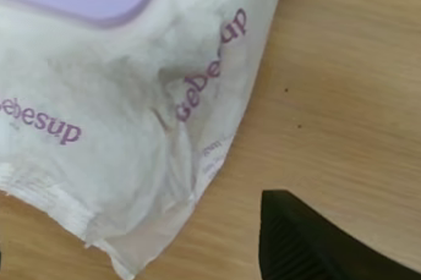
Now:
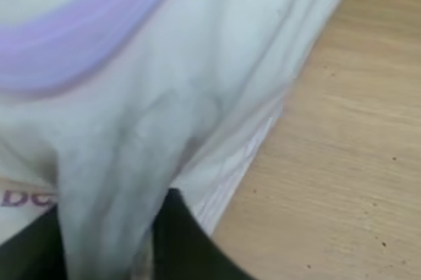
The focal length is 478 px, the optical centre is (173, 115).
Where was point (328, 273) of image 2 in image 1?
[411, 129]
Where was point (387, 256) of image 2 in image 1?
out of view
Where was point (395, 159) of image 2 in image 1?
out of view
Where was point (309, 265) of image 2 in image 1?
[394, 123]
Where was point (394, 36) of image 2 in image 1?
out of view
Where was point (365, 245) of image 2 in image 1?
out of view
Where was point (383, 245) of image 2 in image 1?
out of view
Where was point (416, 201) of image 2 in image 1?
out of view
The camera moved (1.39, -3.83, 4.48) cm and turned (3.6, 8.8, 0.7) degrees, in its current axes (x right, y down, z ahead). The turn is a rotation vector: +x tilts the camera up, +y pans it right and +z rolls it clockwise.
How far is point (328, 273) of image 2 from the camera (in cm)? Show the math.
Same point in image 1: (411, 129)
Lens distortion: small
Corrected for the turn = (411, 129) rotated by (-3.6, -8.8, -0.7) degrees = (326, 155)
Parallax in y = 155 - 273 = -118 px
Pixels from centre = 155 - 115 = 40 px
Depth = (focal length * move down - pixels from centre * move ahead) / parallax = (478 * (-3.83) - 40 * 4.48) / (-118) = (-1830.74 - 179.2) / (-118) = -2009.94 / (-118) = 17.0 cm
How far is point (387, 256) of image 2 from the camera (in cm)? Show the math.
Same point in image 1: out of view, so can't triangulate
Depth by eye: about 17.3 cm
